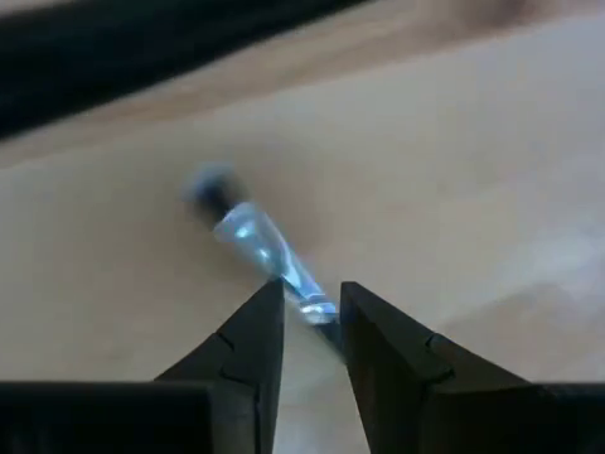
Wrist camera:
[request] Roughly how much farther back than the surface at (415, 327) is the makeup brush at (264, 252), in centimeters?
[reply] 4 cm
[request] Is the camera more than 5.5 cm away from the surface at (296, 73)? True or false?
[reply] True
[request] What distance separates the surface at (310, 267) from the camera, in centimeters?
[reply] 13 cm
[request] How far from the camera would you say the surface at (214, 325) is, in centimeters?
[reply] 12 cm
[request] Which one's nearer, the surface at (409, 365) or the surface at (332, 29)?
[reply] The surface at (409, 365)
